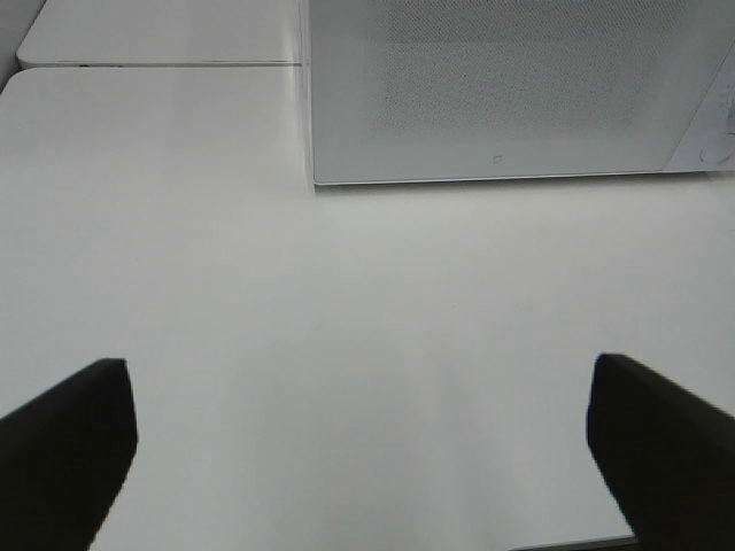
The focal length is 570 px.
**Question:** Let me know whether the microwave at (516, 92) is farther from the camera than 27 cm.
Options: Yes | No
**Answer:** Yes

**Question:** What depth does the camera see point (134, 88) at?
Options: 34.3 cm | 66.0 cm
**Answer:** 66.0 cm

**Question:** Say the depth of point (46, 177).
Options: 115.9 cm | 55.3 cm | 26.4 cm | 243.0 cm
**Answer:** 55.3 cm

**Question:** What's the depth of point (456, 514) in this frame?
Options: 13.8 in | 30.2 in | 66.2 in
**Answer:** 13.8 in

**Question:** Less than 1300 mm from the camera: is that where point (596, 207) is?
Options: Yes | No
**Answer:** Yes

